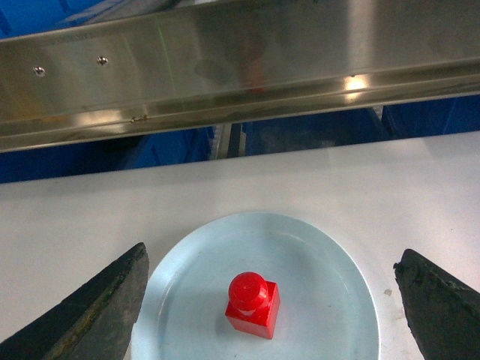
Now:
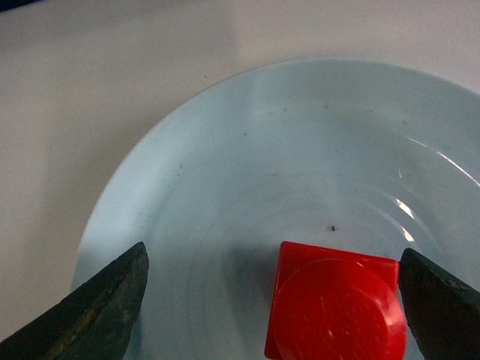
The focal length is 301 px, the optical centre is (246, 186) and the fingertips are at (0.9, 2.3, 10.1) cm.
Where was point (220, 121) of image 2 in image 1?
[221, 233]
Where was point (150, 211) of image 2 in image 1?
[181, 271]
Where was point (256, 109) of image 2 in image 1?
[238, 230]
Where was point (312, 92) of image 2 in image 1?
[264, 225]
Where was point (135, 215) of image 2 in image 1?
[174, 272]
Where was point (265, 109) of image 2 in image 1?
[243, 230]
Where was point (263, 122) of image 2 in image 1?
[241, 236]
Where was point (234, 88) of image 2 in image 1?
[229, 219]
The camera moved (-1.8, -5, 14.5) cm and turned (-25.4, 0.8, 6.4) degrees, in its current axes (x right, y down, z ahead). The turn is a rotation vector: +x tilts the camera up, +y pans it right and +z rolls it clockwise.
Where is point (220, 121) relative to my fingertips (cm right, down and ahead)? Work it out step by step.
In image 1: (221, 233)
Lens distortion: small
Corrected for the turn = (221, 233) rotated by (25.4, -0.8, -6.4) degrees = (214, 100)
Parallax in y = 100 - 121 = -21 px
Pixels from centre = 100 - 186 = -86 px
Depth = (focal length * move down - pixels from centre * move ahead) / parallax = (301 * (-5) - (-86) * 14.5) / (-21) = (-1505 - (-1247)) / (-21) = -258 / (-21) = 12.3 cm
Right of the camera = (x - centre x) * depth / focal length = (220 - 246) * 12.3 / 301 = -1.1 cm
Down from the camera = (y - centre y) * depth / focal length = (121 - 186) * 12.3 / 301 = -2.7 cm
Offset = (right, down, depth) - fingertips = (-1.1, -2.7, 12.3) - (0.9, 2.3, 10.1) = (-2.0, -5.0, 2.2) cm
Between the fingers? no
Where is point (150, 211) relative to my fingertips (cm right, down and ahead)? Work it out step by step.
In image 1: (181, 271)
Lens distortion: small
Corrected for the turn = (181, 271) rotated by (25.4, -0.8, -6.4) degrees = (181, 142)
Parallax in y = 142 - 211 = -69 px
Pixels from centre = 142 - 186 = -44 px
Depth = (focal length * move down - pixels from centre * move ahead) / parallax = (301 * (-5) - (-44) * 14.5) / (-69) = (-1505 - (-638)) / (-69) = -867 / (-69) = 12.6 cm
Right of the camera = (x - centre x) * depth / focal length = (150 - 246) * 12.6 / 301 = -4.0 cm
Down from the camera = (y - centre y) * depth / focal length = (211 - 186) * 12.6 / 301 = 1.0 cm
Offset = (right, down, depth) - fingertips = (-4.0, 1.0, 12.6) - (0.9, 2.3, 10.1) = (-4.9, -1.3, 2.5) cm
Between the fingers? no
